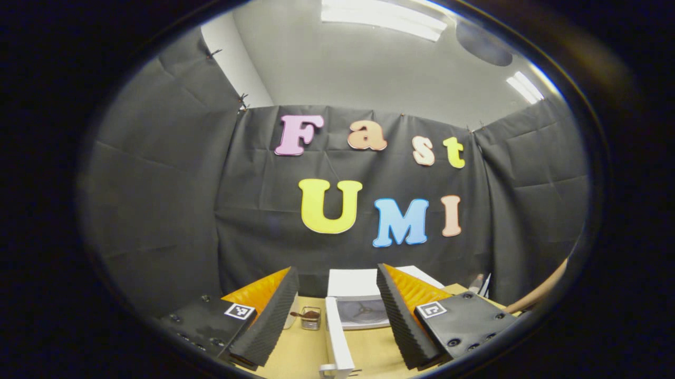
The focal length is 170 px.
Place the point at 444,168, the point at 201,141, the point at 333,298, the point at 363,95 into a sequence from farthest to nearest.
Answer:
the point at 363,95 → the point at 444,168 → the point at 201,141 → the point at 333,298

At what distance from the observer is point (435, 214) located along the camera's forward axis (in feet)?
3.134

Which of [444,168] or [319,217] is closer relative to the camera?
[319,217]

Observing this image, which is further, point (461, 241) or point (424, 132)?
point (424, 132)

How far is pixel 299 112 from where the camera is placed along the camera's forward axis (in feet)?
3.518

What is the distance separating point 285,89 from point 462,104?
2.928m

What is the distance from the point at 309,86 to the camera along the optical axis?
2083 mm

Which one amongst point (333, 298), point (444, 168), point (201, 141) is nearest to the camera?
point (333, 298)

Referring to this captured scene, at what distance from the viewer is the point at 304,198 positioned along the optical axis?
2.954 feet

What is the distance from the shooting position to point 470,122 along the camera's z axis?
81.10 inches

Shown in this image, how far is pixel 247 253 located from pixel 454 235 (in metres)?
1.322

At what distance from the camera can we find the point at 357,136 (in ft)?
3.449

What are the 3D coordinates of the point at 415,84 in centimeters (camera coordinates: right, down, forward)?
(114.3, -180.0, 177.3)

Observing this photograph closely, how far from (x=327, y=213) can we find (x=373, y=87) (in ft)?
7.465

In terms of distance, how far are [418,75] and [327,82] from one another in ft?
4.481

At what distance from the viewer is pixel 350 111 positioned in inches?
44.04

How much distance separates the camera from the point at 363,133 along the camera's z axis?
1060 millimetres

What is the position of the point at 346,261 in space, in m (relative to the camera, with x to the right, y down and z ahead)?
(0.053, 0.425, 0.842)

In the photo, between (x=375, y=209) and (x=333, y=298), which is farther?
(x=375, y=209)

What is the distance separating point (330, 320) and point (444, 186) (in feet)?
3.673

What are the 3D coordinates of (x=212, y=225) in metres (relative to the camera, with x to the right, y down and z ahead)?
(-0.707, 0.211, 0.749)

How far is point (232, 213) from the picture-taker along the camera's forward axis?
82.1cm

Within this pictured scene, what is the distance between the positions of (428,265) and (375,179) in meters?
0.726
